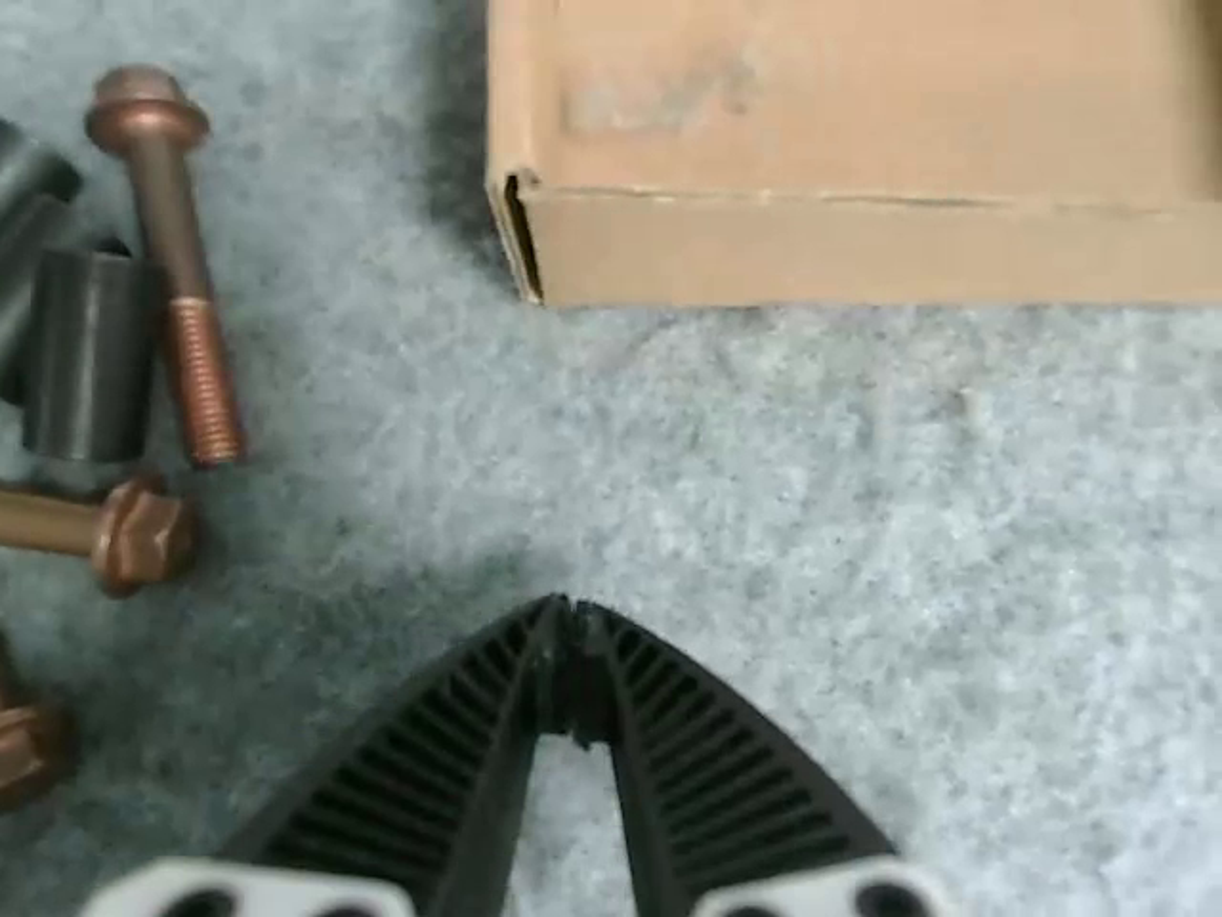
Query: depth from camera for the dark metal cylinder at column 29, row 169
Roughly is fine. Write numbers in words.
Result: fifteen centimetres
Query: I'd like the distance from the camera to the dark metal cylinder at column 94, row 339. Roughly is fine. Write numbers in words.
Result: fourteen centimetres
